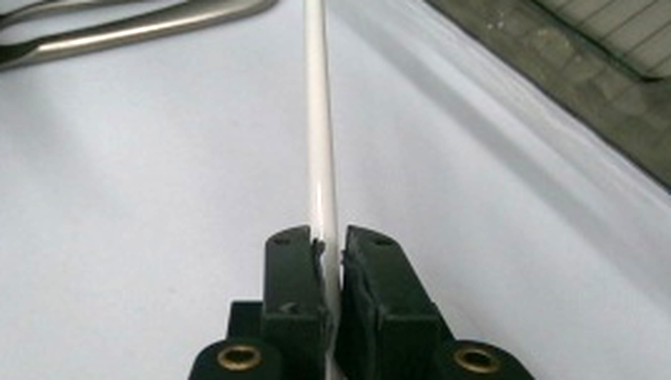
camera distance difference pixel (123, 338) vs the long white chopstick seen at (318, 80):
4 centimeters
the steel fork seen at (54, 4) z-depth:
24 centimeters
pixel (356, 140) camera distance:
20 centimeters
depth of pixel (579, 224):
18 centimeters
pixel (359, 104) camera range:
21 centimeters
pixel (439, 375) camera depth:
7 centimeters
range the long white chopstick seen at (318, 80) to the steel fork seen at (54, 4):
18 centimeters
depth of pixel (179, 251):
18 centimeters
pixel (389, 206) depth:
19 centimeters
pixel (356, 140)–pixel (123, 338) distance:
11 centimeters
